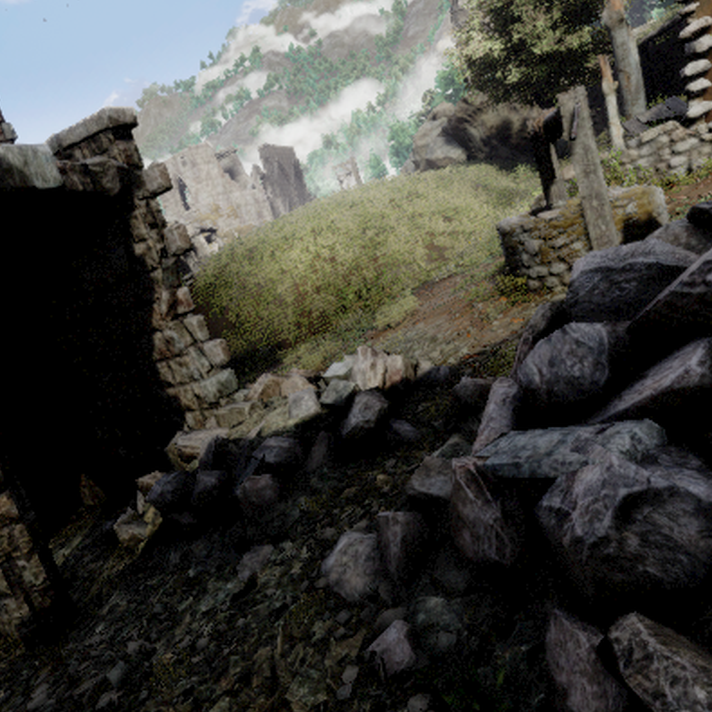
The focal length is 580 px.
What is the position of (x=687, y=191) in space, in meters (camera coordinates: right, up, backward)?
(4.58, 2.29, -8.36)

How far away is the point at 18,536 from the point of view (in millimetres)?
5528

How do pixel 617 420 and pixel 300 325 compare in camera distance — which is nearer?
pixel 617 420

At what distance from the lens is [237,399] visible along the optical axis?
26.7 feet

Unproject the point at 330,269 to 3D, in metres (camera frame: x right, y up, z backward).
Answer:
(-0.66, 2.14, -14.13)

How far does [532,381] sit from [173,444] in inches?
212

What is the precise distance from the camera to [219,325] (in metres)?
17.1

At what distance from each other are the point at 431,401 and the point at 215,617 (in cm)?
300

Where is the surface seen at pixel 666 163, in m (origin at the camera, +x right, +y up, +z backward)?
(4.73, 2.98, -9.21)

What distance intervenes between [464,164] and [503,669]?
2483 cm

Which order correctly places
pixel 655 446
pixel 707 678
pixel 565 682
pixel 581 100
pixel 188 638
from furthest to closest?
pixel 581 100 > pixel 188 638 > pixel 655 446 > pixel 565 682 > pixel 707 678

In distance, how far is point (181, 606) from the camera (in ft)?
16.3

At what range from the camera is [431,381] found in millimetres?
6604

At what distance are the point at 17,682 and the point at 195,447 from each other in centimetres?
288

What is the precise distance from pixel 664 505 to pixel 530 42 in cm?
2116

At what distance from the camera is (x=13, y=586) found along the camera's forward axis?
5548mm

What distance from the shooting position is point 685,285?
10.9 feet

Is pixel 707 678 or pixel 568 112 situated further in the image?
pixel 568 112

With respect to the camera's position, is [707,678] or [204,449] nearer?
[707,678]

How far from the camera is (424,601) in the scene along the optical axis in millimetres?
3514

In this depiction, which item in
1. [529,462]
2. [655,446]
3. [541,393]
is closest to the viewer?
[655,446]

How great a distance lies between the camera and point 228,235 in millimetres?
44261

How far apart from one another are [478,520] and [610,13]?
763 inches
